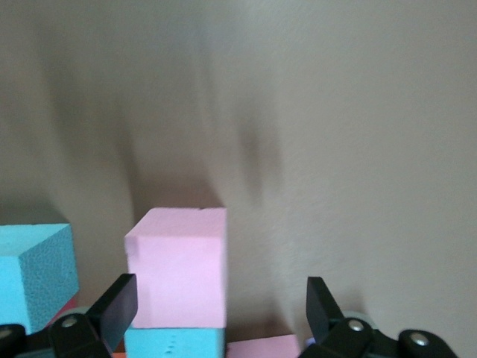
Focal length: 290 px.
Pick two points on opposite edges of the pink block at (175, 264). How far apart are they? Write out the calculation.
Physical size ≈ 8.3 cm
Edges: (175, 208), (175, 327)
Size in pixels = 327 - 208 = 119 px
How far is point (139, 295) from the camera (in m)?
0.18
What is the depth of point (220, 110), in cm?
21.6
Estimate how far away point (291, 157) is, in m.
0.22
